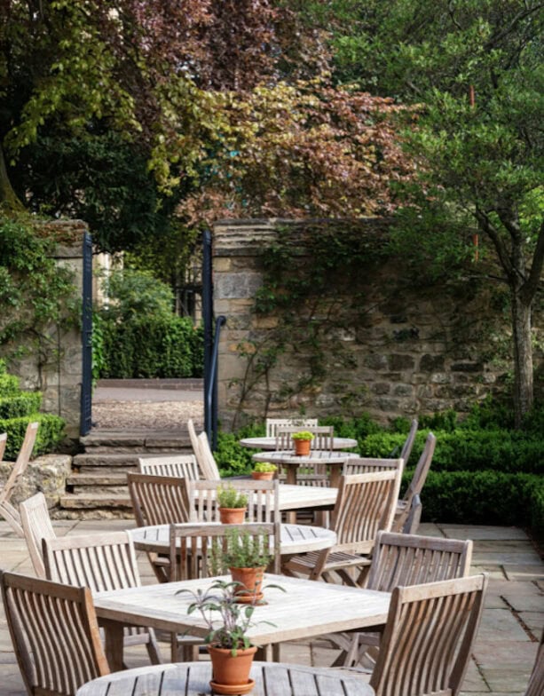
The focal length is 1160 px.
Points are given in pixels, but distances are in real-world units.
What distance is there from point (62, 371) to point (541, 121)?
17.3 feet

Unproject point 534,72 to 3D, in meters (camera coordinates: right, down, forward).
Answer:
(2.34, -2.46, 10.38)

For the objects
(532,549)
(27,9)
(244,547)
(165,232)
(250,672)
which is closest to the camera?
(250,672)

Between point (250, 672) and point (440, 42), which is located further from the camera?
point (440, 42)

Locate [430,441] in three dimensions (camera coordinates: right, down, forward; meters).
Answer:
(1.04, 0.61, 7.61)

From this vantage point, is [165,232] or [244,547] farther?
[165,232]

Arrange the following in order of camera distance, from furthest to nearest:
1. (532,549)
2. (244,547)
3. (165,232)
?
1. (165,232)
2. (532,549)
3. (244,547)

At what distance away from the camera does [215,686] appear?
120 inches

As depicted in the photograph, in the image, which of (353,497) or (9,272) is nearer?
(353,497)

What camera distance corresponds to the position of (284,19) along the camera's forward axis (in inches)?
694

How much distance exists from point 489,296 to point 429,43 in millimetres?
2596

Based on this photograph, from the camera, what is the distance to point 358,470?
6824 mm

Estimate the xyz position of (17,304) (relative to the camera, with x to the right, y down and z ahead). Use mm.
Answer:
(-2563, -442, 11719)

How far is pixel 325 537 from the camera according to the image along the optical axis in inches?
213

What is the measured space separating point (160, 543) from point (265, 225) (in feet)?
23.4

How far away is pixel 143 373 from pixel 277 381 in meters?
11.9

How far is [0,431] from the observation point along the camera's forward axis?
10727mm

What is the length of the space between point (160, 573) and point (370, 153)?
41.5ft

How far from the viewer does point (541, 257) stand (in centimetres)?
1083

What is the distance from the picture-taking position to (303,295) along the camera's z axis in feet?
38.9

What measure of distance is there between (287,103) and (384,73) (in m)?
4.05

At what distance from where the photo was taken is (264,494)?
20.1 ft

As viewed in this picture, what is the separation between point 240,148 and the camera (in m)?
16.0
